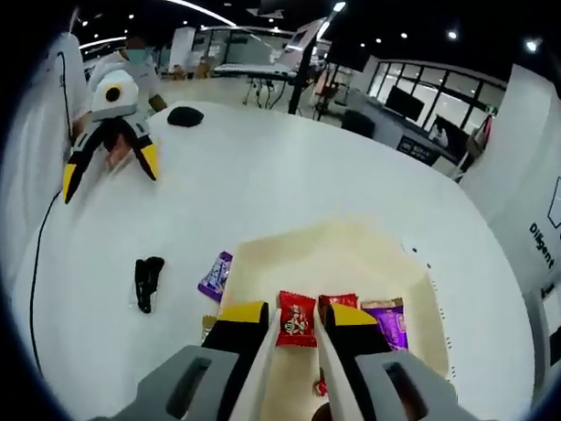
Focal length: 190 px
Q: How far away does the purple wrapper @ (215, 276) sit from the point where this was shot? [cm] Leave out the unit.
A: 14.7
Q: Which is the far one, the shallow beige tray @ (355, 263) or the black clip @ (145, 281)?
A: shallow beige tray
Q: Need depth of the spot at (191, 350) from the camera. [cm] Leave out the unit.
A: 5.2
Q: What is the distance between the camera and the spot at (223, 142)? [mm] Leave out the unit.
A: 335
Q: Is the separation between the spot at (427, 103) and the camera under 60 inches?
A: Nope
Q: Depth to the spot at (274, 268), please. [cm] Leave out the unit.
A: 16.5
